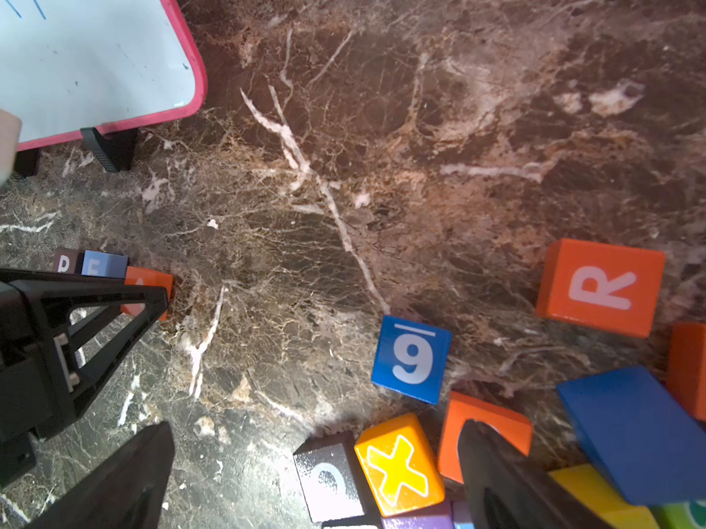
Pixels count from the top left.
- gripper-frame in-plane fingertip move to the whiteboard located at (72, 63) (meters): left: 0.15, then up: 0.11
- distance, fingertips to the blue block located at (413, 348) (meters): 0.06
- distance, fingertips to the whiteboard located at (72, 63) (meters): 0.25
